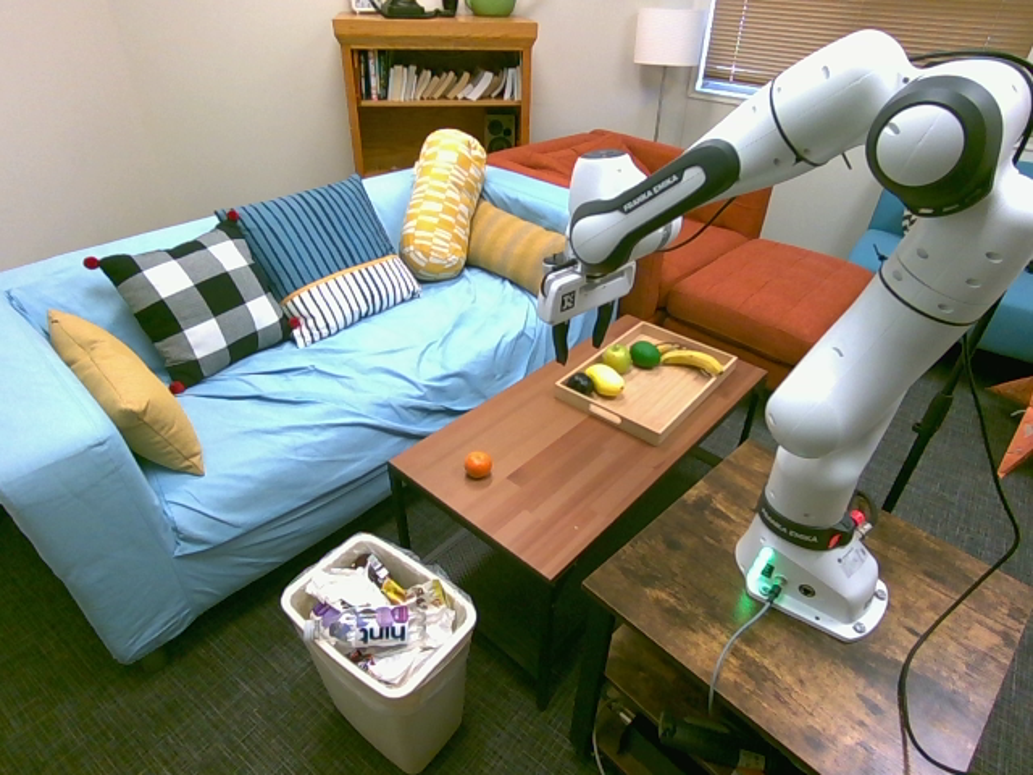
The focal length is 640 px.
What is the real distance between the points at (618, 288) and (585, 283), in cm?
9.0
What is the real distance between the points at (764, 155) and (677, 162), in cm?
9.7
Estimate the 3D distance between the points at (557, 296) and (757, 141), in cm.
37.5
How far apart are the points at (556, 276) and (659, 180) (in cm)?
26.2
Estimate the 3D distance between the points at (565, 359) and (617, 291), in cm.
14.6
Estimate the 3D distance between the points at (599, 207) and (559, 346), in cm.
30.6
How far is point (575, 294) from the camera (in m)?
1.031
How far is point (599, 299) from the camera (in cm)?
107.7
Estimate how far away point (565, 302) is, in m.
1.022
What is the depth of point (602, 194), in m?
0.935
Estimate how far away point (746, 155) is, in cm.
72.5
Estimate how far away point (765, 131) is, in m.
0.708
